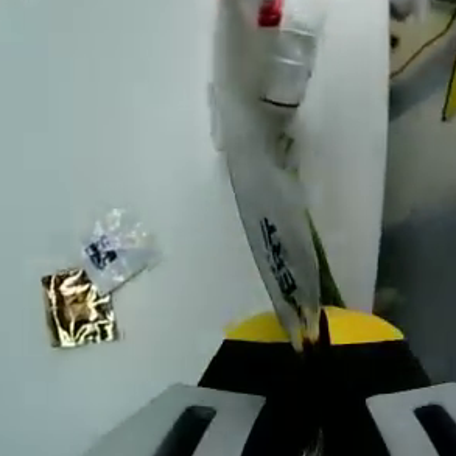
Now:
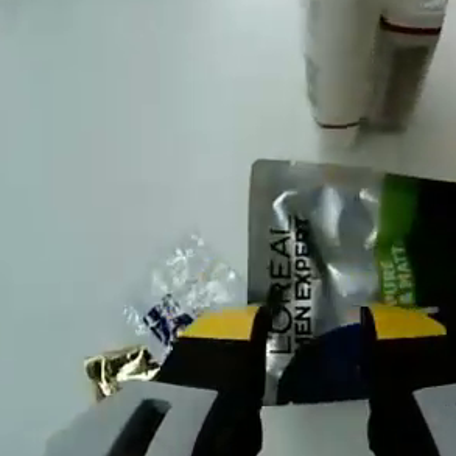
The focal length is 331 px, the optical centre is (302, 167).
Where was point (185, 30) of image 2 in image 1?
[154, 40]
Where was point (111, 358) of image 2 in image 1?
[59, 274]
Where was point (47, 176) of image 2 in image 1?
[31, 136]
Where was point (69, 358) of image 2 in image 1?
[29, 270]
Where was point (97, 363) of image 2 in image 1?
[49, 277]
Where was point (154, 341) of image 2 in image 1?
[91, 265]
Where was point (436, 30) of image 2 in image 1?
[297, 107]
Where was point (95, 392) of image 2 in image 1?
[46, 300]
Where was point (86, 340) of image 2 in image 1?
[44, 258]
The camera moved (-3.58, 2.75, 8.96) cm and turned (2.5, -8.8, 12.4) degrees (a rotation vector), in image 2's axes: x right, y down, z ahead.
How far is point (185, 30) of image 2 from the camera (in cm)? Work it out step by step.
Same point in image 1: (154, 40)
Lens distortion: too large to triangulate
Depth: about 26.2 cm
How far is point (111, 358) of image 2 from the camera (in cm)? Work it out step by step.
Same point in image 1: (59, 274)
Lens distortion: too large to triangulate
Depth: about 13.5 cm
